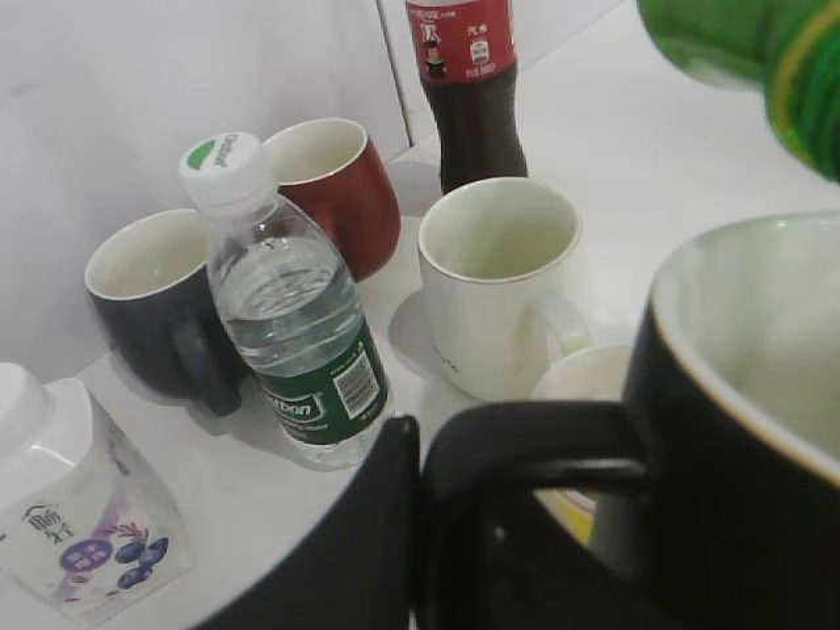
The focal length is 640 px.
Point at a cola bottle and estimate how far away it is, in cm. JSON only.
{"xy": [466, 79], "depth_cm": 37.1}
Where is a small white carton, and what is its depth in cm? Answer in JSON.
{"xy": [66, 513], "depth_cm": 25.1}
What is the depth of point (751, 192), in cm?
42.3
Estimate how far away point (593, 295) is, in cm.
38.3
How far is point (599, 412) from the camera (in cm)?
9.0
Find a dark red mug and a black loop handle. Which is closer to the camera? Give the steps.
Dark red mug: pixel (335, 184), depth ≈ 38.7 cm
Black loop handle: pixel (538, 440), depth ≈ 8.7 cm
Depths: 8.7 < 38.7
Answer: black loop handle
